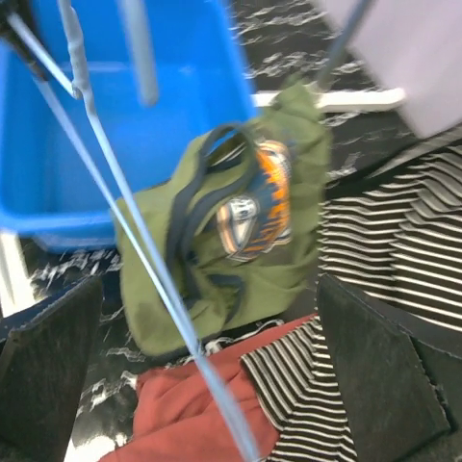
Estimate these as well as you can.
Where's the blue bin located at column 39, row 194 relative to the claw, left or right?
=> left
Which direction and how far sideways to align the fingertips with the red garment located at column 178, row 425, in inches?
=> About 1.3 in to the left, I think.
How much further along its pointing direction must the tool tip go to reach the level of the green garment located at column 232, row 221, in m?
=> Around 0.188 m to go.
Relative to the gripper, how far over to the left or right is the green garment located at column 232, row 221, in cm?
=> From here, 2.2 cm to the right.
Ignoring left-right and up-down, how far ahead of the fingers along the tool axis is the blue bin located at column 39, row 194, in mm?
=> The blue bin located at column 39, row 194: 266 mm.
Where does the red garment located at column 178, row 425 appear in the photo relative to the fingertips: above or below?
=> In the photo, the red garment located at column 178, row 425 is below the fingertips.
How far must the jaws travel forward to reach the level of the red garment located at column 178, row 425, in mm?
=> The red garment located at column 178, row 425: 13 mm.
